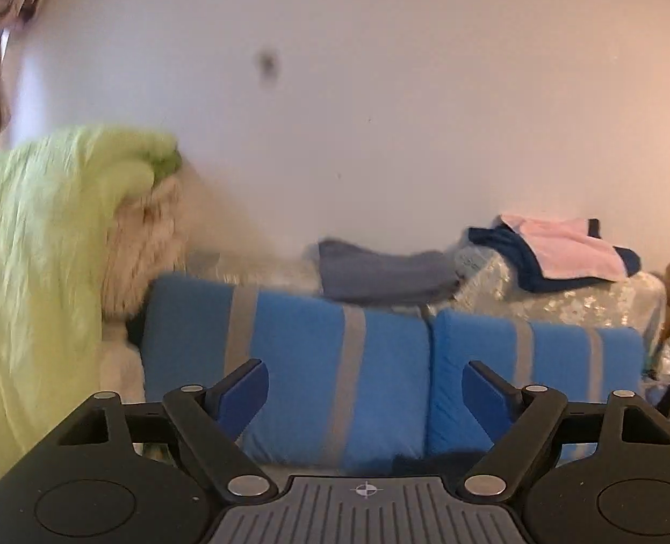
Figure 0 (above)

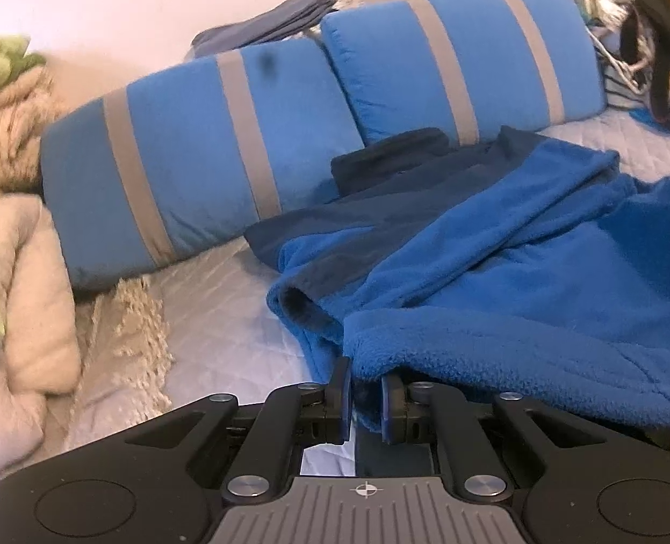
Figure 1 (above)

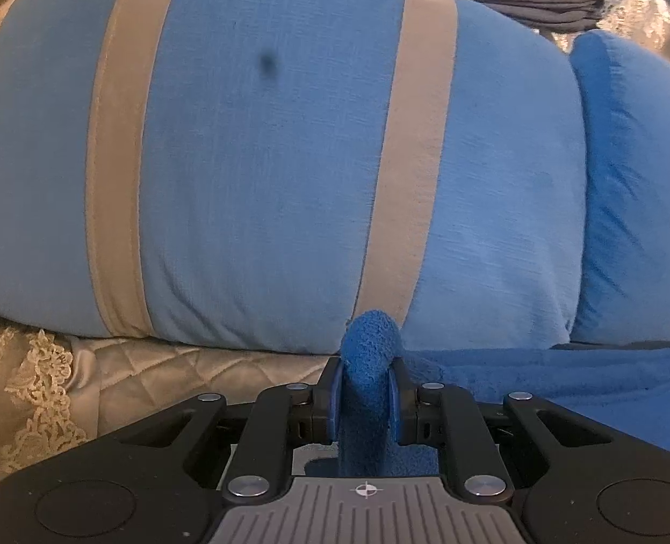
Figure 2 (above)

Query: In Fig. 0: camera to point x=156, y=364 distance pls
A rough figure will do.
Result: 59 cm
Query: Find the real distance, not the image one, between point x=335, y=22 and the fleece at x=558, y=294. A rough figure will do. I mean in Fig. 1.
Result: 58 cm
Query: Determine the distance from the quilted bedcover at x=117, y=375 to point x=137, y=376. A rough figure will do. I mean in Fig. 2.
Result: 2 cm
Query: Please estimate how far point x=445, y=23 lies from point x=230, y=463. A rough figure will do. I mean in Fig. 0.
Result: 105 cm
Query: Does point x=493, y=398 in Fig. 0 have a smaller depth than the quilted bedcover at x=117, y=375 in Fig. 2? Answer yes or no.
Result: yes
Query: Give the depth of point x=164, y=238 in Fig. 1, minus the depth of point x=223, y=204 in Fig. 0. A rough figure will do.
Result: -36 cm
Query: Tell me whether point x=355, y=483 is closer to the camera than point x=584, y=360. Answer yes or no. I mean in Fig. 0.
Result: yes
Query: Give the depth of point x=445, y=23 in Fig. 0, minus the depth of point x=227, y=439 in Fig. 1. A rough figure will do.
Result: 74 cm
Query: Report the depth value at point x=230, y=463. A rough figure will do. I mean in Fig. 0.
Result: 7 cm
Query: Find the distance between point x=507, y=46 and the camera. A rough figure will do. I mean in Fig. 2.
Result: 25 cm
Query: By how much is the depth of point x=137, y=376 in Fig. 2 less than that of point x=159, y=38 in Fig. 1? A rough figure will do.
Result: 49 cm
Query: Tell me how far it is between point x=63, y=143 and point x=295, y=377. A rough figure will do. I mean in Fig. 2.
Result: 24 cm
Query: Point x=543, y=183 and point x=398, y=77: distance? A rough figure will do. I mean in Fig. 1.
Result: 34 cm
